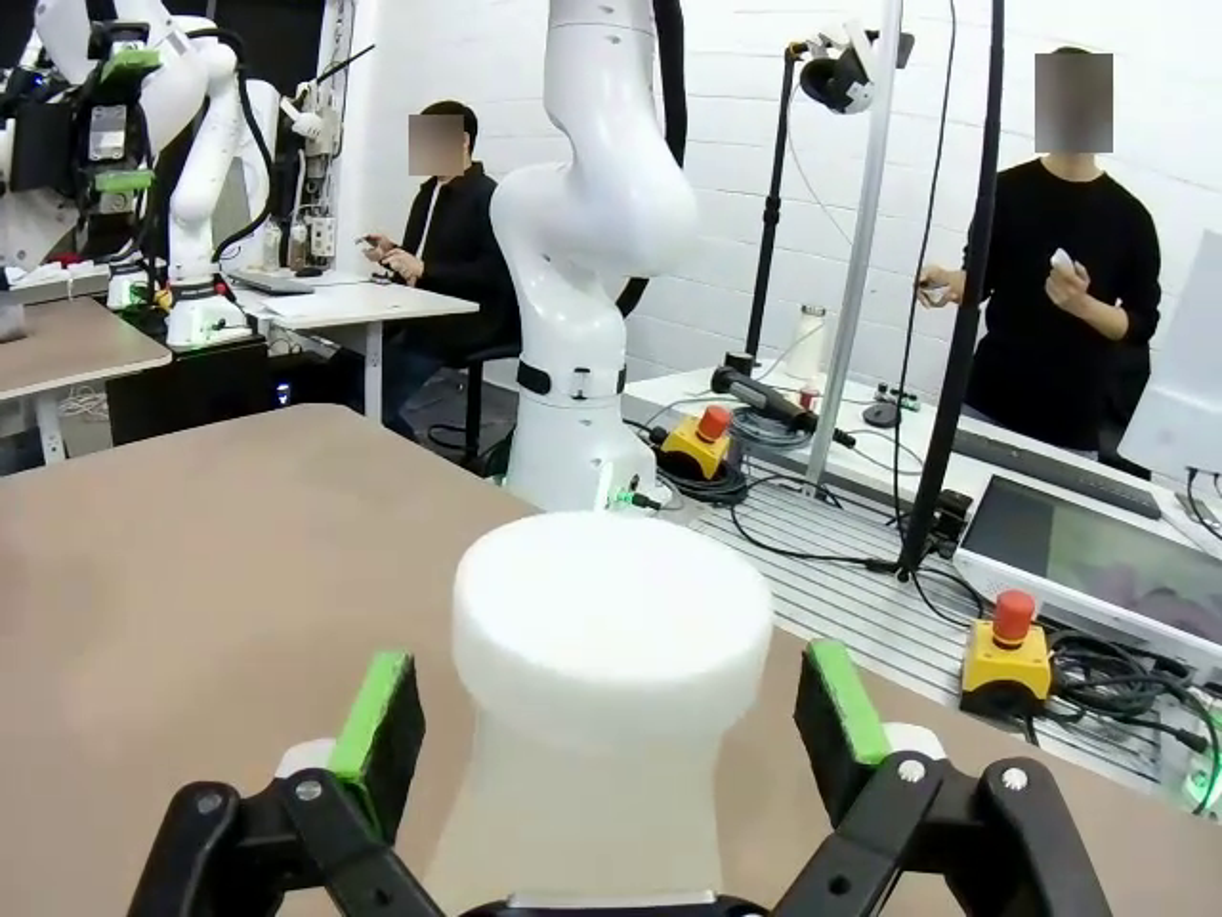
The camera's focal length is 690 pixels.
the white cap at (608, 629) width estimate = 47 millimetres.
